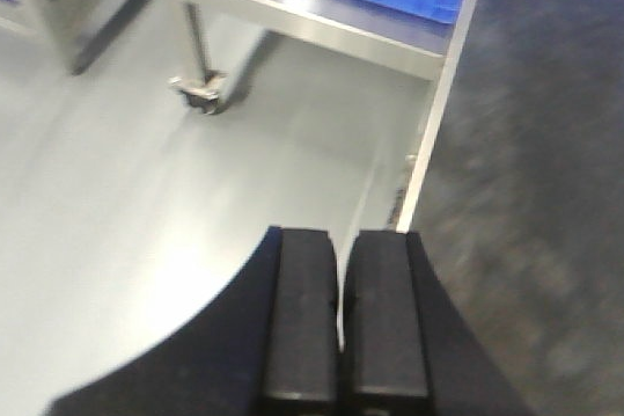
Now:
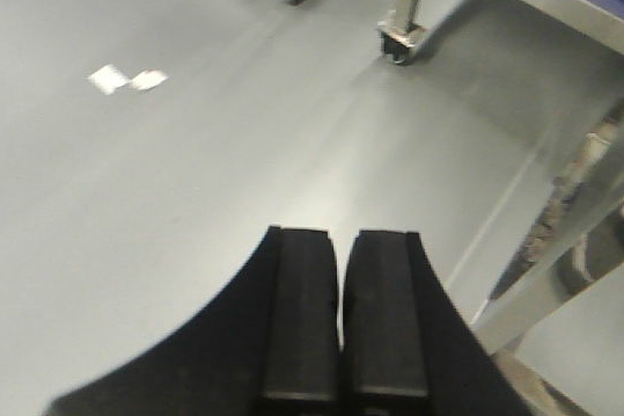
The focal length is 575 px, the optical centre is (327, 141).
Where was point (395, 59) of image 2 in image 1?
[205, 111]
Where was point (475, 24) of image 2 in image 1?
[284, 48]
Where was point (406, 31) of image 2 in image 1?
[205, 81]
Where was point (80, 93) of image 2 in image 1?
out of view
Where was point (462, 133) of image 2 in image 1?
[294, 173]
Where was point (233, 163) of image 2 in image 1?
[38, 287]
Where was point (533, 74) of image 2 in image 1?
[353, 88]
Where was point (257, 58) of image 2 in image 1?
[46, 149]
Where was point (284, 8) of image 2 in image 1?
[66, 81]
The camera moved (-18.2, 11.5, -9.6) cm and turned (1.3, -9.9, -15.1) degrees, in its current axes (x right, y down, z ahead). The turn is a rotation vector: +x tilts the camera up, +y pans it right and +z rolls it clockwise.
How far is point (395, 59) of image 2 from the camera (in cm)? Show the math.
In image 1: (205, 111)
Lens distortion: small
Corrected for the turn = (205, 111) rotated by (-1.3, 9.9, 15.1) degrees = (315, 107)
Parallax in x = 315 − 395 = -80 px
Pixels from centre = 315 − 327 = -12 px
Depth = (focal length × move right − pixels from centre × move ahead) ÷ parallax = (575 × (-18.2) − (-12) × (-9.6)) ÷ (-80) = (-10465 − 115.2) ÷ (-80) = -10580.2 ÷ (-80) = 132.3 cm
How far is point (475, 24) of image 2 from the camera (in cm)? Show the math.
In image 1: (284, 48)
Lens distortion: small
Corrected for the turn = (284, 48) rotated by (-1.3, 9.9, 15.1) degrees = (407, 66)
Parallax in x = 407 − 475 = -68 px
Pixels from centre = 407 − 327 = 80 px
Depth = (focal length × move right − pixels from centre × move ahead) ÷ parallax = (575 × (-18.2) − 80 × (-9.6)) ÷ (-68) = (-10465 − (-768)) ÷ (-68) = -9697 ÷ (-68) = 142.6 cm
